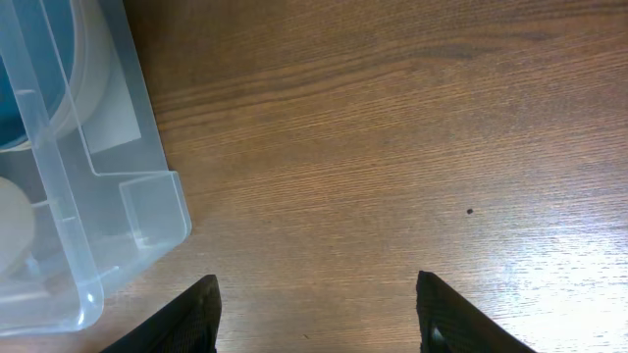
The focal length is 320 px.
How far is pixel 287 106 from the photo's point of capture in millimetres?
290

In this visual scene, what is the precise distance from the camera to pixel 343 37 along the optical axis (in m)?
0.271

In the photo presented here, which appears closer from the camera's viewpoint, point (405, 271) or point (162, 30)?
point (405, 271)

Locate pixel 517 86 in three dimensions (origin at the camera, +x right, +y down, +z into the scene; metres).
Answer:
(0.161, -0.069, 0.246)

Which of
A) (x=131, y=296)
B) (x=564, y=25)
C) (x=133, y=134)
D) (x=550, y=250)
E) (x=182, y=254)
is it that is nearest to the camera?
(x=564, y=25)

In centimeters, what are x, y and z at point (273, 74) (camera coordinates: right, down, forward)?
(-3.4, -9.2, 28.9)

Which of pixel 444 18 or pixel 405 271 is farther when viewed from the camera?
pixel 405 271

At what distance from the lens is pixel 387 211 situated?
0.282 metres

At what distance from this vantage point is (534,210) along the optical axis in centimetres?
25.5

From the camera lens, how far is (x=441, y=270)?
278mm

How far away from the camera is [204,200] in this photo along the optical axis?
1.058 ft

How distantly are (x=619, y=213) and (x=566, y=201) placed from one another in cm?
3.6

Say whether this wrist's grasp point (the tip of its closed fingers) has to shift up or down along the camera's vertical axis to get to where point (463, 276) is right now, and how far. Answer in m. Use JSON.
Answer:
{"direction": "down", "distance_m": 0.052}

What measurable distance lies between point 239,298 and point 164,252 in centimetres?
9.2

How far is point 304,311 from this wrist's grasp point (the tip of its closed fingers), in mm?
240

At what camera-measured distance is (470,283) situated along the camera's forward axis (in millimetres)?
274

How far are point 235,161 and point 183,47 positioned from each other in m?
0.121

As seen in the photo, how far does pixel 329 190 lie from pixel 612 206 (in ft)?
0.724

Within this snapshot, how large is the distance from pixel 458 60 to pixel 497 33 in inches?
1.29

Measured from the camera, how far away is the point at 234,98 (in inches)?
11.84

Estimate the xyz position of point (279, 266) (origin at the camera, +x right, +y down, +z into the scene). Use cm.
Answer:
(-3.1, 8.9, 31.3)

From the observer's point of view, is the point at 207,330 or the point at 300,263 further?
the point at 300,263

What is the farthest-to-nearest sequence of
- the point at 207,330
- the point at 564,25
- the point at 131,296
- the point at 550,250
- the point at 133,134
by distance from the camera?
the point at 131,296 → the point at 133,134 → the point at 550,250 → the point at 564,25 → the point at 207,330

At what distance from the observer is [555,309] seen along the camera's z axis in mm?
261

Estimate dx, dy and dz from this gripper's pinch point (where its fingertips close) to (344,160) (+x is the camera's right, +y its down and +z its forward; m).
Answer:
(0.030, -0.048, 0.190)

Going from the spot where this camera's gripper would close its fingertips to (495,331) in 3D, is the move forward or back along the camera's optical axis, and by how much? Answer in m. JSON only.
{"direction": "back", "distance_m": 0.031}

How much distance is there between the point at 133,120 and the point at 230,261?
0.168 meters
